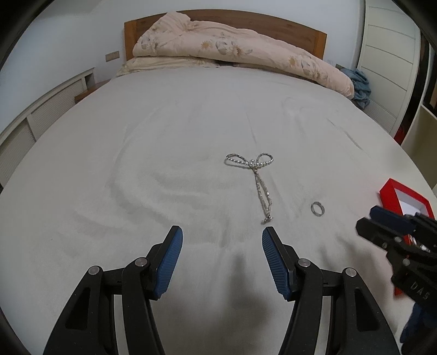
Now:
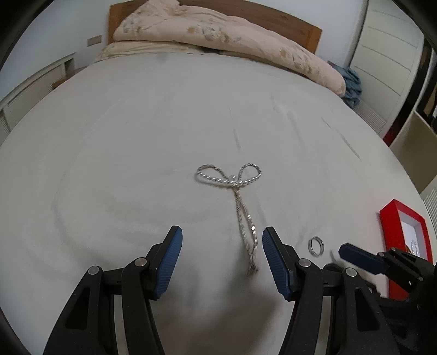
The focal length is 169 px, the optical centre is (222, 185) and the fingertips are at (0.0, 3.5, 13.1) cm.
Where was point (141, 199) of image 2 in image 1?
[185, 176]
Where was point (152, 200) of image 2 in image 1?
[194, 176]
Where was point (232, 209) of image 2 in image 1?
[252, 181]
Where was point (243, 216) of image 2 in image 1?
[260, 185]
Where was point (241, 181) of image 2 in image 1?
[258, 163]
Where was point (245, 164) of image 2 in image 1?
[261, 153]
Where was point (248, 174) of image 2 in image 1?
[263, 160]
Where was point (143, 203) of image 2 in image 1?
[187, 178]
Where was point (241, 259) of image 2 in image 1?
[259, 211]
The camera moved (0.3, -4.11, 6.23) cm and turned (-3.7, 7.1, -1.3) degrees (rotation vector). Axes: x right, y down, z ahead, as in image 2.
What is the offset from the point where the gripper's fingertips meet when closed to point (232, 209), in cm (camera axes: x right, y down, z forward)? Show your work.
Same point in image 1: (252, 181)
Lens distortion: small
With the camera's turn undone = (252, 181) rotated by (3.7, -7.1, 1.3) degrees = (231, 171)
Disparity in y = 171 - 209 = -38 px
Pixels from centre = 171 - 185 = -14 px
Depth = (focal length * move down - pixels from centre * move ahead) / disparity = (169 * (-4.11) - (-14) * 6.23) / (-38) = (-694.59 - (-87.22)) / (-38) = -607.37 / (-38) = 16.0 cm
Right of the camera = (x - centre x) * depth / focal length = (232 - 222) * 16.0 / 169 = 0.9 cm
Down from the camera = (y - centre y) * depth / focal length = (209 - 185) * 16.0 / 169 = 2.3 cm
Offset = (right, down, depth) - fingertips = (0.9, 2.3, 16.0) - (0.0, 3.5, 13.1) = (0.9, -1.2, 2.9) cm
If I closed now, would that point be between the fingertips? no
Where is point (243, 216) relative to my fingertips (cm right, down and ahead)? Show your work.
Same point in image 1: (260, 185)
Lens distortion: small
With the camera's turn undone = (260, 185) rotated by (3.7, -7.1, 1.3) degrees = (239, 175)
Disparity in y = 175 - 216 = -41 px
Pixels from centre = 175 - 185 = -10 px
Depth = (focal length * move down - pixels from centre * move ahead) / disparity = (169 * (-4.11) - (-10) * 6.23) / (-41) = (-694.59 - (-62.3)) / (-41) = -632.29 / (-41) = 15.4 cm
Right of the camera = (x - centre x) * depth / focal length = (243 - 222) * 15.4 / 169 = 1.9 cm
Down from the camera = (y - centre y) * depth / focal length = (216 - 185) * 15.4 / 169 = 2.8 cm
Offset = (right, down, depth) - fingertips = (1.9, 2.8, 15.4) - (0.0, 3.5, 13.1) = (1.9, -0.7, 2.3) cm
If I closed now, would that point be between the fingertips? no
